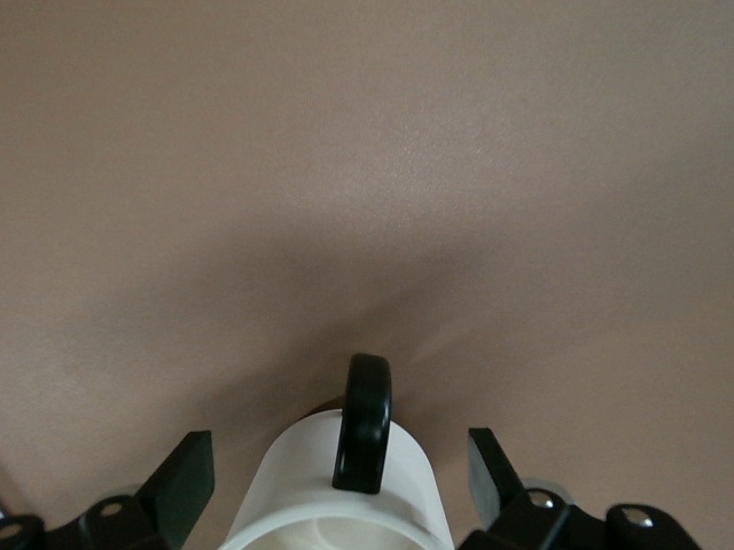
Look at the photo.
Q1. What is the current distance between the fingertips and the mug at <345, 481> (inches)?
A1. 0.7in

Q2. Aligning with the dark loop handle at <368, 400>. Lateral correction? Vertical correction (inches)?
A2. right: 0.4in; up: 0.7in

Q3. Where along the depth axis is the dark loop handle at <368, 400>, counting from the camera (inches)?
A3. 6.0in

